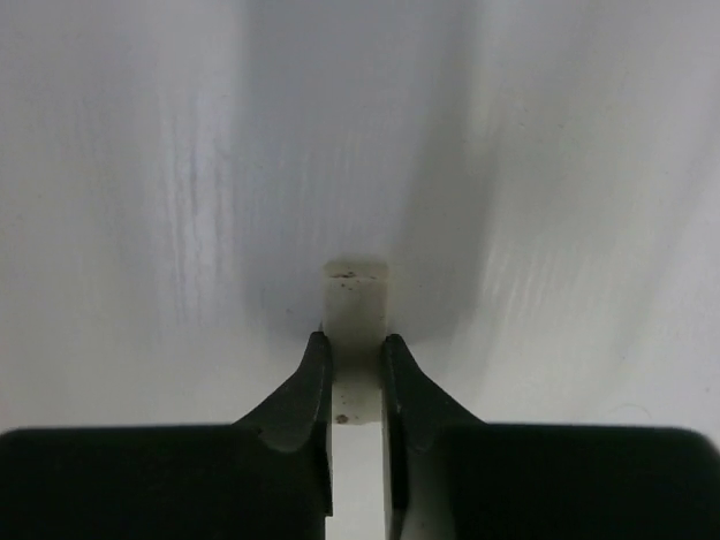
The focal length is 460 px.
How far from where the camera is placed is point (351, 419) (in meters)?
0.149

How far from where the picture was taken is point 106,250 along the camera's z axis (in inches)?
5.55

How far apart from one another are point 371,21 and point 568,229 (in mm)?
78

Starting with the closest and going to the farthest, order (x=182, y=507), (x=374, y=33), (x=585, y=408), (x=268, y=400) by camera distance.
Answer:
(x=182, y=507)
(x=268, y=400)
(x=374, y=33)
(x=585, y=408)

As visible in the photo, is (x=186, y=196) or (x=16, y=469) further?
(x=186, y=196)

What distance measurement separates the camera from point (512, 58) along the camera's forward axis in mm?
113

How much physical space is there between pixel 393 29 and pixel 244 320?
0.315 feet

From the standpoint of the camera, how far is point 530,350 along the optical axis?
14.8 centimetres

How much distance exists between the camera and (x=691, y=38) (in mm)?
109

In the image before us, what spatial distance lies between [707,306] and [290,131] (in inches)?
5.40

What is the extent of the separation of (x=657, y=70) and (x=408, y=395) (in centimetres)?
10.2

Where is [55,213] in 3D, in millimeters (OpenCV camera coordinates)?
(-91, -17, 137)

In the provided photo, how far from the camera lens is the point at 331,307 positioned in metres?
0.136

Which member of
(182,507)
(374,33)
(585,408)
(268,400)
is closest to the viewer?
(182,507)

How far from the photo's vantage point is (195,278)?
143 millimetres

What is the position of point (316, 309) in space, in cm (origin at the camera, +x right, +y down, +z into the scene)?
(-1.4, 1.2, 14.4)

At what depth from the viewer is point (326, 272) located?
0.136m

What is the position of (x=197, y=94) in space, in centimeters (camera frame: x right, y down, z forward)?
(-4.3, -4.6, 12.1)

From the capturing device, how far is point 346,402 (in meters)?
0.147

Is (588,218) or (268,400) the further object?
(588,218)

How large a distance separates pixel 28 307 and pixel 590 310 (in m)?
0.183

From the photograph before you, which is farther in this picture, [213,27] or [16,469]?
[213,27]

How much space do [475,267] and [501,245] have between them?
0.033 ft
